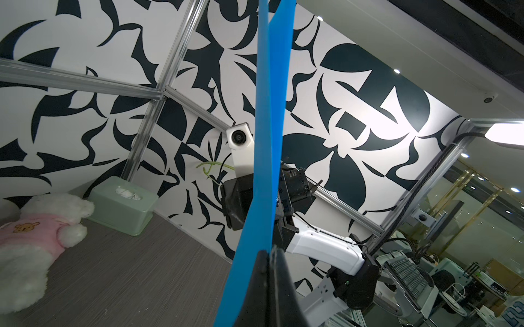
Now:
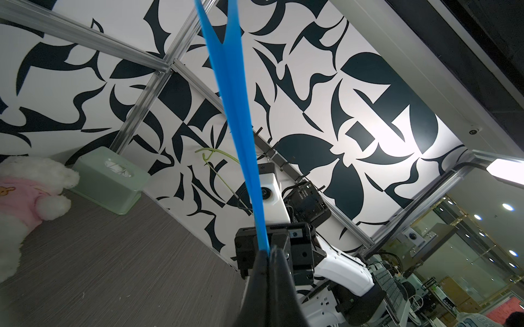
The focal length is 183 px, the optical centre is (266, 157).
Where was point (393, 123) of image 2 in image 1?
[381, 106]
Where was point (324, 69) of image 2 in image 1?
[304, 68]
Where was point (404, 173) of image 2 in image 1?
[403, 155]
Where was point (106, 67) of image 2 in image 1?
[105, 105]
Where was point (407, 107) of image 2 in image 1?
[393, 89]
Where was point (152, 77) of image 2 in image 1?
[149, 106]
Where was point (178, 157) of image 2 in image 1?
[182, 175]
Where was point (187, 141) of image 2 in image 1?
[188, 158]
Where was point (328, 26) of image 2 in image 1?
[301, 27]
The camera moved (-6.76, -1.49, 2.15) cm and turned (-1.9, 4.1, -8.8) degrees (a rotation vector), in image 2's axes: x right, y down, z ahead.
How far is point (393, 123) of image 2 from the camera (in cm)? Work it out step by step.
Same point in image 1: (381, 106)
Lens distortion: small
With the camera's turn undone = (381, 106) rotated by (1.9, -4.1, 8.8) degrees = (371, 118)
Parallax in x = 371 - 393 = -22 px
Pixels from centre = 371 - 266 = 105 px
Depth = (focal length × move right - pixels from centre × move ahead) / parallax = (183 × (-6.76) - 105 × 2.15) / (-22) = (-1237.08 - 225.75) / (-22) = -1462.83 / (-22) = 66.5 cm
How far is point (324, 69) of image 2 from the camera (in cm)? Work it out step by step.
Same point in image 1: (304, 68)
Lens distortion: small, but non-square pixels can throw off triangulation
Depth ≈ 65.5 cm
